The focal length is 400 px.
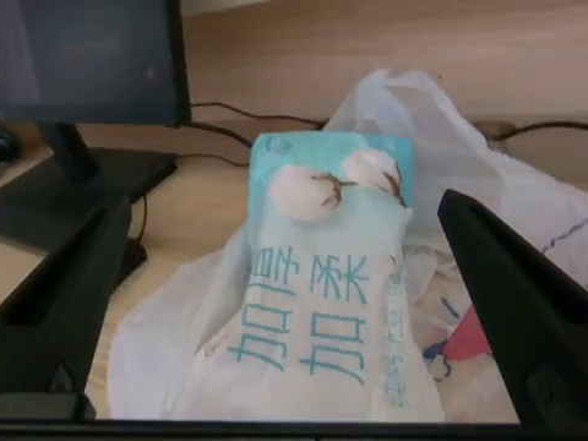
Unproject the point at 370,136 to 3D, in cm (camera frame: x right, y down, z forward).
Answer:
(4.7, -5.2, 25.6)

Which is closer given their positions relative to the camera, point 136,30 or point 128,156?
point 136,30

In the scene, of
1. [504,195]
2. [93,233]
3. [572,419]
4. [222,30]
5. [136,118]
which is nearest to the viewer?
[572,419]

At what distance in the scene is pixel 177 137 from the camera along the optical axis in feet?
1.76

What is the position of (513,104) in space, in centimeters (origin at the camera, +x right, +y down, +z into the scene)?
(22.8, -12.1, 44.1)

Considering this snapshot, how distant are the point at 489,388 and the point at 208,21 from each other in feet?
1.53

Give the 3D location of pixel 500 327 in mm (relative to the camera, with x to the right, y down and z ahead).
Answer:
(48, 25, 98)

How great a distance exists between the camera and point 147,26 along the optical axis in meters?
0.27

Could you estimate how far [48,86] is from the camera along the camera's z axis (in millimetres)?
335

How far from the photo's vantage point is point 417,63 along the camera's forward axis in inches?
17.43

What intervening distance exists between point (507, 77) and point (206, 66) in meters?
0.35

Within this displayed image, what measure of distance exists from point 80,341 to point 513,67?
46.4 centimetres

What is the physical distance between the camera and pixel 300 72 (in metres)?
0.49

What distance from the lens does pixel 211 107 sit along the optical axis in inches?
21.67

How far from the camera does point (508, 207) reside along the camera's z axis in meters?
0.23

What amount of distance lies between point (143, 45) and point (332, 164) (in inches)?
6.32

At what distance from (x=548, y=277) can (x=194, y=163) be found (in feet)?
1.46

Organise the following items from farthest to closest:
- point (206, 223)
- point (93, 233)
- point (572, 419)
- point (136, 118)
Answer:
point (206, 223)
point (136, 118)
point (93, 233)
point (572, 419)

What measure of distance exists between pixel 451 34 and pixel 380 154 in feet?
0.84

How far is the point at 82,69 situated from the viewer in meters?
0.31

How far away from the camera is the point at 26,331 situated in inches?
2.74

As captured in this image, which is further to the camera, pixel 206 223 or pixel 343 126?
pixel 206 223

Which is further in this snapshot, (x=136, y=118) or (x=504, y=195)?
(x=136, y=118)
